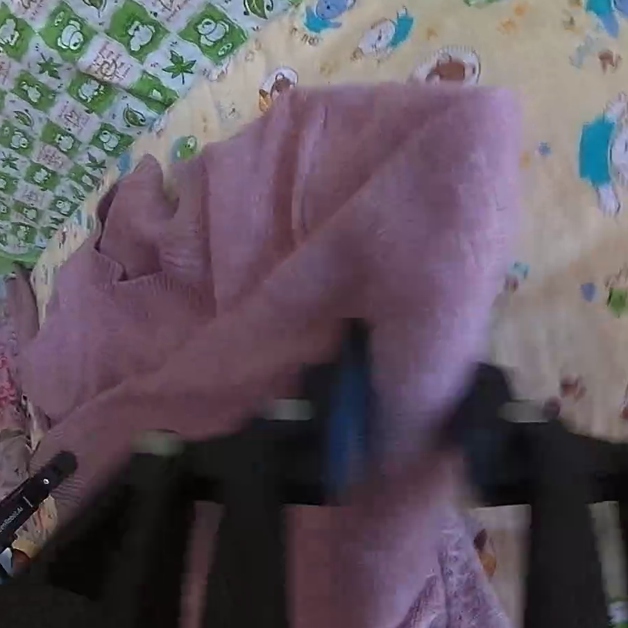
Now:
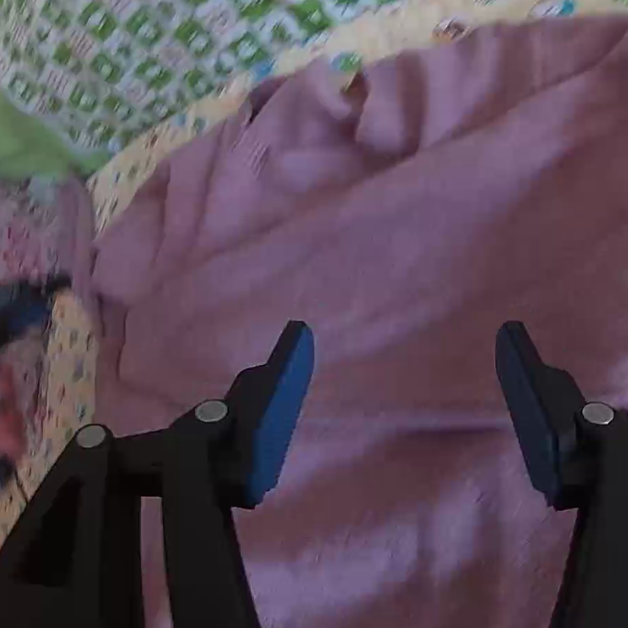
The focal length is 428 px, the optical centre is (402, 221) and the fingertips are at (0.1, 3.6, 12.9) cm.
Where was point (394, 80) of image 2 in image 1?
[195, 189]
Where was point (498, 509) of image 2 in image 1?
out of view
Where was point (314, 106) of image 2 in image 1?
[133, 227]
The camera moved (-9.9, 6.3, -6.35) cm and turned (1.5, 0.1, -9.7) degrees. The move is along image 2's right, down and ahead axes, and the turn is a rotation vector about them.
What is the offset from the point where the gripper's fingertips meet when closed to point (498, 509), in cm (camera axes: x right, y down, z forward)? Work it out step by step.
Match in image 1: out of view, so can't triangulate
Depth by eye ≈ 14.3 cm
Right of the camera ≈ 3.9 cm
Down from the camera ≈ 11.8 cm
Offset = (right, down, depth) − fingertips = (3.9, 11.8, 14.3) − (0.1, 3.6, 12.9) = (3.8, 8.2, 1.4) cm
If I closed now, would that point be between the fingertips? no
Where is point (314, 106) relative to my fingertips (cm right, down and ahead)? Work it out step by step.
Match in image 1: (133, 227)
Lens distortion: too large to triangulate
Depth by eye ≈ 28.4 cm
Right of the camera ≈ -6.1 cm
Down from the camera ≈ -7.9 cm
Offset = (right, down, depth) − fingertips = (-6.1, -7.9, 28.4) − (0.1, 3.6, 12.9) = (-6.2, -11.5, 15.5) cm
If I closed now, would that point be between the fingertips? no
